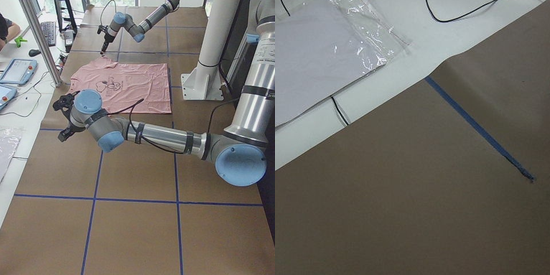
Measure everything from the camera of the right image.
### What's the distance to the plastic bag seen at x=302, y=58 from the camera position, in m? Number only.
0.781

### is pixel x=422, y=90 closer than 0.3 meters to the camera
no

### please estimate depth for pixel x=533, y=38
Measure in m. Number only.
0.618

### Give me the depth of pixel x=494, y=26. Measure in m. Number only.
0.792

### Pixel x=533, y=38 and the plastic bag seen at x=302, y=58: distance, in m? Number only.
0.505

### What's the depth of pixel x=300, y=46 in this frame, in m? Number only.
0.802

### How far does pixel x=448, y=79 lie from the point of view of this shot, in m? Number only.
0.585

